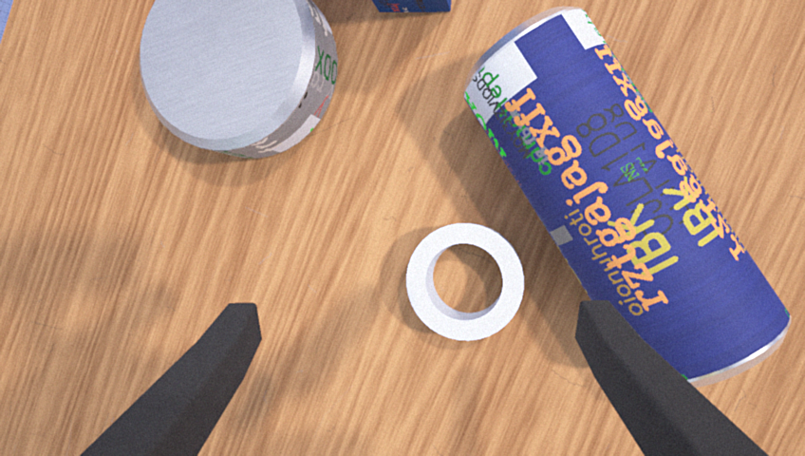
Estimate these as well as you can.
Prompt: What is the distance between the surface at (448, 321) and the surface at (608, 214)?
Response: Around 0.079 meters.

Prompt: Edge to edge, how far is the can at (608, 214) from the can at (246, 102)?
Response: Around 0.063 meters.

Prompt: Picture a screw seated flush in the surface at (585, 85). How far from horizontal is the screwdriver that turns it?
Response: Around 75°.

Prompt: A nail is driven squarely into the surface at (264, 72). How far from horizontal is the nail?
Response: Around 90°.

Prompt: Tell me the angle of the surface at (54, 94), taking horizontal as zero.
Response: Around 0°.

